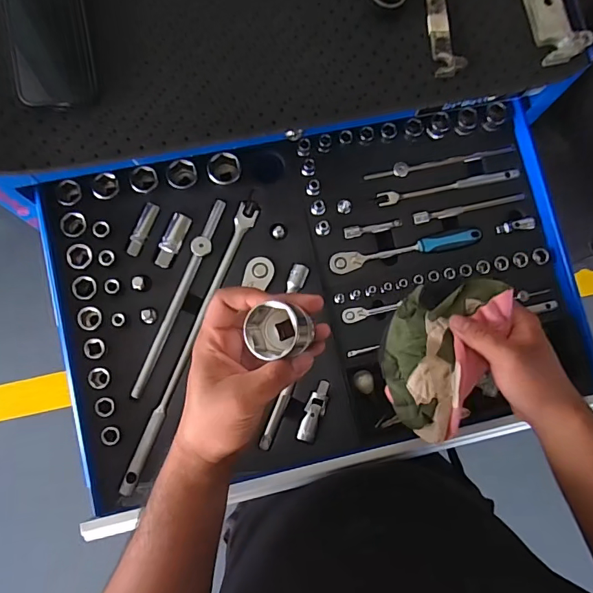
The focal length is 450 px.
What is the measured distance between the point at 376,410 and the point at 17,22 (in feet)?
1.871

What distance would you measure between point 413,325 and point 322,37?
327mm

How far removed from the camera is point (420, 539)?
0.425 meters

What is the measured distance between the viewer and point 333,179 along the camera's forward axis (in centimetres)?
56.0

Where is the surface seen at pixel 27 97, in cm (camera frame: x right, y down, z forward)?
(-27.0, -19.7, 46.7)

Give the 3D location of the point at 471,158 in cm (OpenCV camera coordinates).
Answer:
(22.2, -17.2, 58.1)

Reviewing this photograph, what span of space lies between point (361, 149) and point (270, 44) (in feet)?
0.505

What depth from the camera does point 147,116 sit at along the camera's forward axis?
475mm

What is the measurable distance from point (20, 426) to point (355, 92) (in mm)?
1439

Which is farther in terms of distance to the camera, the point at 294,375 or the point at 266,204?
the point at 266,204

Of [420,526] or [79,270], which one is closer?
[420,526]

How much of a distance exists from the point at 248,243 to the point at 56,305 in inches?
8.84

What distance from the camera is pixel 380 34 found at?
0.512m

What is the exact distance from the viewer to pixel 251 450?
0.483 metres

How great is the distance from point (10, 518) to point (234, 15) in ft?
4.971

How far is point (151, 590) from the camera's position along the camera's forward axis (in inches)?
12.23

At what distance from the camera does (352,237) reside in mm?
548

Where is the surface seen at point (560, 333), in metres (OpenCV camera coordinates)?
(0.321, 0.047, 0.538)

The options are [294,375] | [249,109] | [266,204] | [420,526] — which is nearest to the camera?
[294,375]

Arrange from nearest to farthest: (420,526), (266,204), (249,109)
(420,526)
(249,109)
(266,204)

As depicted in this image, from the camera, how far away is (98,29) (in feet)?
1.607

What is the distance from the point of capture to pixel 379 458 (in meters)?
0.472

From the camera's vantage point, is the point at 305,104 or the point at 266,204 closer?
the point at 305,104
